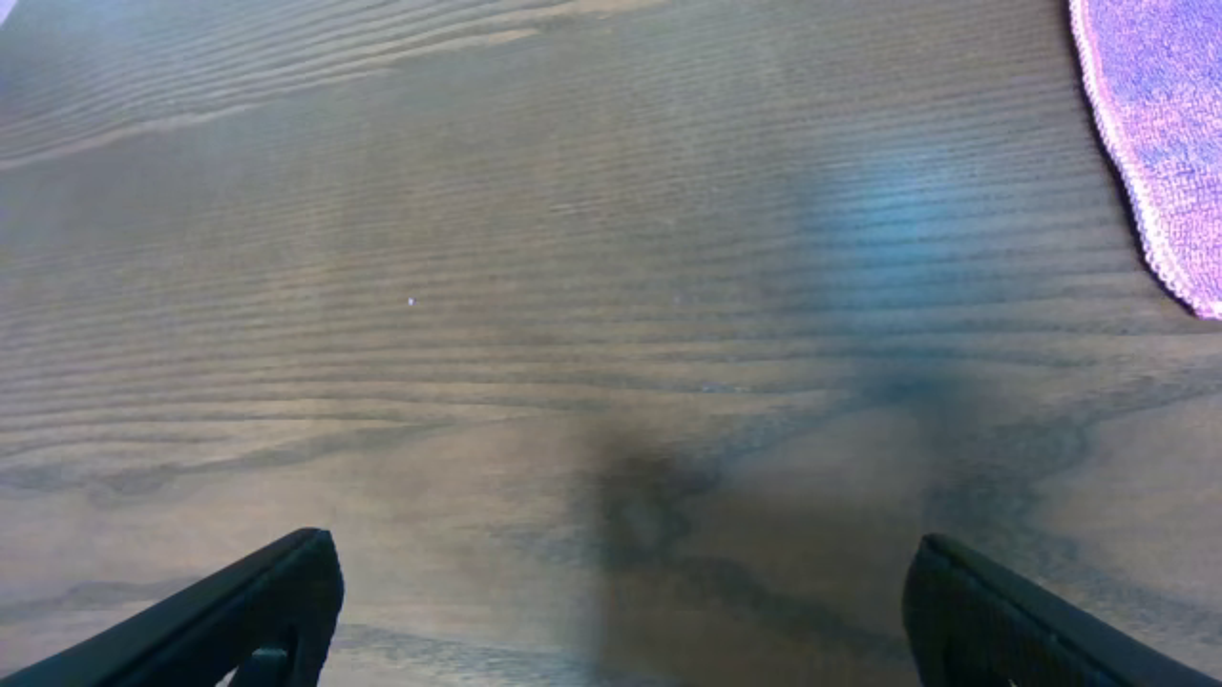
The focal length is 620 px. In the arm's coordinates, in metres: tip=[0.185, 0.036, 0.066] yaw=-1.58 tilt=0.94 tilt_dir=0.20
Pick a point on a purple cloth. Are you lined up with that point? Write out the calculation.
Purple cloth: at (1148, 39)
Spot straight below the gripper: (691, 596)
Error right in the picture ≈ 0.149 m
Error up in the picture ≈ 0.154 m
Picture right, in the arm's axes = (cos(yaw), sin(yaw)) = (cos(-1.58), sin(-1.58)) = (-0.009, -1.000)
Picture up, in the arm's axes = (-sin(yaw), cos(yaw)) = (1.000, -0.009)
Move = error right * picture right + error up * picture up = 0.149 * (-0.009, -1.000) + 0.154 * (1.000, -0.009) = (0.153, -0.150) m
Target = tip + move = (0.185, 0.036) + (0.153, -0.150) = (0.338, -0.114) m
Distance to move = sqrt(0.153^2 + (-0.150)^2) = 0.214 m
Lined up (within 0.02 m)? 0.214 >= 0.02, so no
